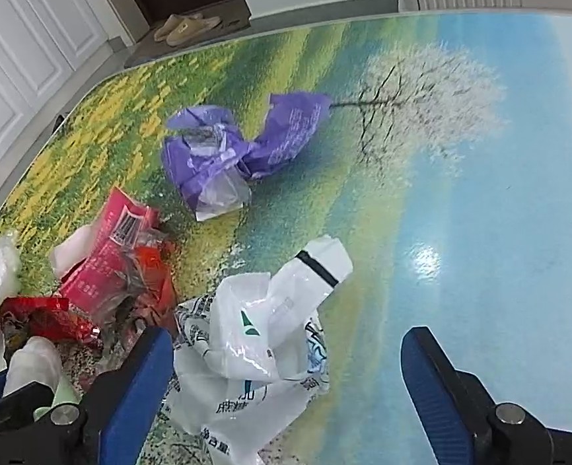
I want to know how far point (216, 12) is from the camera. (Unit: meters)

roughly 1.843 m

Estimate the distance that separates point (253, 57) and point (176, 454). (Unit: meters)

roughly 0.308 m

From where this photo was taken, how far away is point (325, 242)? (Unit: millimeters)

roughly 156 mm

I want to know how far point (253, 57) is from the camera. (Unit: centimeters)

roughly 33.3 cm

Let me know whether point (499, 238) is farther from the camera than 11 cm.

yes

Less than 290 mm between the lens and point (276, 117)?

yes

